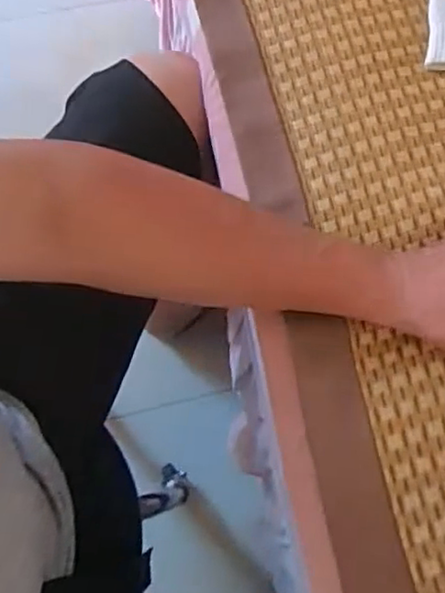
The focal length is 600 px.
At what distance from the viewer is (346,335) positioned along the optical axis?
450 millimetres

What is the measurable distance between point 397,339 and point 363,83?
0.21 metres

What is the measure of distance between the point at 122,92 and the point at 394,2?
10.23 inches

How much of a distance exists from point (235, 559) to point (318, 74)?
705 mm

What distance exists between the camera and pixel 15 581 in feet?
1.36

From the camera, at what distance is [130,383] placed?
978 millimetres

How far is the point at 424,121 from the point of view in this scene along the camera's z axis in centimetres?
46.8

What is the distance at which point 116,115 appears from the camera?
55.1 cm

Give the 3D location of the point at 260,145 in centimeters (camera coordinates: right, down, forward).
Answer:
(3.3, -12.9, 49.0)

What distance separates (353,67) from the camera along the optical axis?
47.9cm

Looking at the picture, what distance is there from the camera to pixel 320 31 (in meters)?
0.49

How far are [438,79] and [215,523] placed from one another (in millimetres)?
696

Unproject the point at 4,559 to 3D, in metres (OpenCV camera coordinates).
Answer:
(-0.128, 0.152, 0.406)

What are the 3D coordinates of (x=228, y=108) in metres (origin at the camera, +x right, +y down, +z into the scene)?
(0.007, -0.166, 0.505)

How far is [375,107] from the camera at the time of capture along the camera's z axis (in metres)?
0.47

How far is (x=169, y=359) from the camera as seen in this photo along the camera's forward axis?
0.98m

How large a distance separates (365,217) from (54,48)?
1.01 meters
